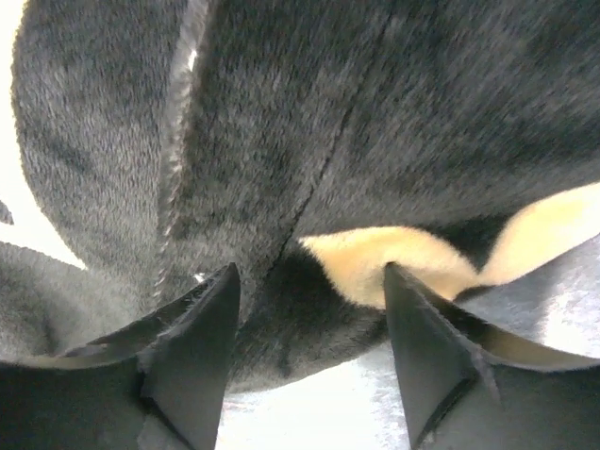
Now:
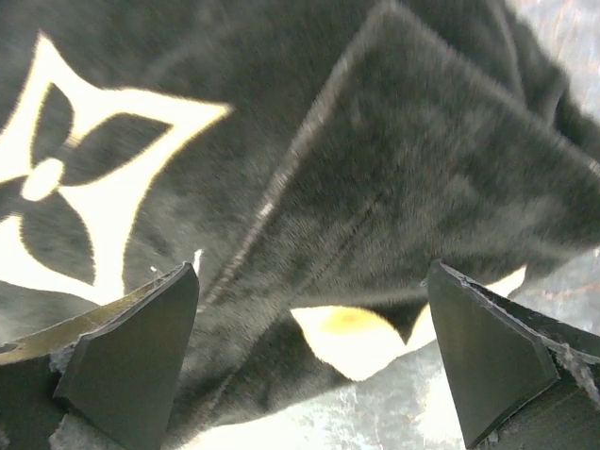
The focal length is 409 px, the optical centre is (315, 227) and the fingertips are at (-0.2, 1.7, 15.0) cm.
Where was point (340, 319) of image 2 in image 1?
[374, 246]
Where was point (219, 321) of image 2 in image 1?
[198, 262]
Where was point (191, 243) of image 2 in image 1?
[109, 147]
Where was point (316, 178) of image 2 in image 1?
out of view
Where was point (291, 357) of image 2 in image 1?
[310, 303]
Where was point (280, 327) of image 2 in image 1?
[289, 264]
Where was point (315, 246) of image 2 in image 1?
[298, 127]
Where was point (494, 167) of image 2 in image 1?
out of view
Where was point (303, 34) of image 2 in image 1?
out of view
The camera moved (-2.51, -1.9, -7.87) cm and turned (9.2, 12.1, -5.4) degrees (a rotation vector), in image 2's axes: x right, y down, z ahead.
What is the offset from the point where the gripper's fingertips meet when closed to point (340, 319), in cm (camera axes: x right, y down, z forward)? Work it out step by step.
Same point in image 1: (374, 246)
Lens distortion: small
With the camera's turn undone = (374, 246) rotated by (-9.2, -12.1, 5.4) degrees = (282, 314)
Shift in x = 282 - 340 = -58 px
Pixels from centre = 282 - 315 = -33 px
Depth = (focal length * move right - pixels from centre * move ahead) / shift = (409 * (-2.51) - (-33) * (-7.87)) / (-58) = (-1026.59 - 259.71) / (-58) = -1286.3 / (-58) = 22.2 cm
Right of the camera = (x - centre x) * depth / focal length = (340 - 315) * 22.2 / 409 = 1.4 cm
Down from the camera = (y - centre y) * depth / focal length = (319 - 227) * 22.2 / 409 = 5.0 cm
From the fingertips = (right, down, depth) - fingertips = (1.4, 5.0, 22.2) - (-0.2, 1.7, 15.0) = (1.6, 3.3, 7.2) cm
Is that point where the fingertips would close? no
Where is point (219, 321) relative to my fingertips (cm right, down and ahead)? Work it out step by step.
Same point in image 1: (198, 262)
Lens distortion: small
With the camera's turn undone = (198, 262) rotated by (-9.2, -12.1, 5.4) degrees = (86, 319)
Shift in x = 86 - 219 = -133 px
Pixels from centre = 86 - 315 = -229 px
Depth = (focal length * move right - pixels from centre * move ahead) / shift = (409 * (-2.51) - (-229) * (-7.87)) / (-133) = (-1026.59 - 1802.23) / (-133) = -2828.82 / (-133) = 21.3 cm
Right of the camera = (x - centre x) * depth / focal length = (219 - 315) * 21.3 / 409 = -5.0 cm
Down from the camera = (y - centre y) * depth / focal length = (321 - 227) * 21.3 / 409 = 4.9 cm
From the fingertips = (right, down, depth) - fingertips = (-5.0, 4.9, 21.3) - (-0.2, 1.7, 15.0) = (-4.8, 3.2, 6.3) cm
Is that point where the fingertips would close? no
